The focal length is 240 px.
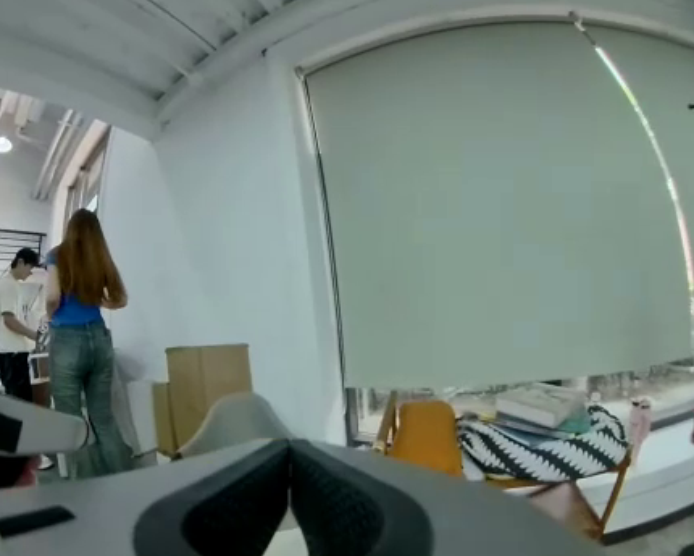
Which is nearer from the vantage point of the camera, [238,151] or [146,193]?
[238,151]

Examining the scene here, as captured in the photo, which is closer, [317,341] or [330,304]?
[317,341]

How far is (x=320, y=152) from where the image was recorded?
121.7cm

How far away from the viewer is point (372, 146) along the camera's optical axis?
3.721ft

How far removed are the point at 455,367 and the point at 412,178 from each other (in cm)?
79.1

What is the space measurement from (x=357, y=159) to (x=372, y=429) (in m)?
1.30

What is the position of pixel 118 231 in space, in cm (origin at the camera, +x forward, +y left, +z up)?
(152.6, 188.2, 49.1)

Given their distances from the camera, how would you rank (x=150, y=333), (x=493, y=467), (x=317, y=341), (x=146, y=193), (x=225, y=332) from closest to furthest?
(x=493, y=467)
(x=317, y=341)
(x=225, y=332)
(x=150, y=333)
(x=146, y=193)

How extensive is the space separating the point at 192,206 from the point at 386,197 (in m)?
1.03

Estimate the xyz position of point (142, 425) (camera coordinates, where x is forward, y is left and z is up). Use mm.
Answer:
(1011, 1272, -917)

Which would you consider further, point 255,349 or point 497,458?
point 255,349

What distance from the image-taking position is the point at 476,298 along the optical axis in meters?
0.94

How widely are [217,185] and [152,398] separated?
1414mm

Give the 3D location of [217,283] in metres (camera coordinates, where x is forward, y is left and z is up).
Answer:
(1.086, 0.629, -0.012)

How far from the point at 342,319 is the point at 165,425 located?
50.92 inches

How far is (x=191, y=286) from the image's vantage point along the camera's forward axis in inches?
45.00

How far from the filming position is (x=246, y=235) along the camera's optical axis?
3.483 ft

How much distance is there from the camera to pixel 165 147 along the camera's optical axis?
1.40m

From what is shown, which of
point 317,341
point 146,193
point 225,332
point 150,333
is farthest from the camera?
point 146,193

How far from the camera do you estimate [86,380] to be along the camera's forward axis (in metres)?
0.69

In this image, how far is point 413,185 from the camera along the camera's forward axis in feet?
3.48

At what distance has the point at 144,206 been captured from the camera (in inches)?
55.15

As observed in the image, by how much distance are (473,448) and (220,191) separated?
145.4cm
